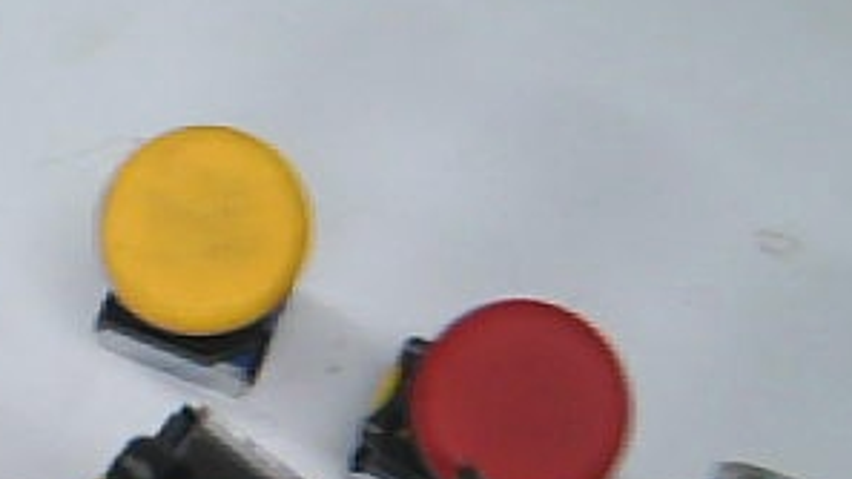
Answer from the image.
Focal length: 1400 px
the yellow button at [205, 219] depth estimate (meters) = 0.25
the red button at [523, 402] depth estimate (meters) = 0.24
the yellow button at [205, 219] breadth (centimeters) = 4
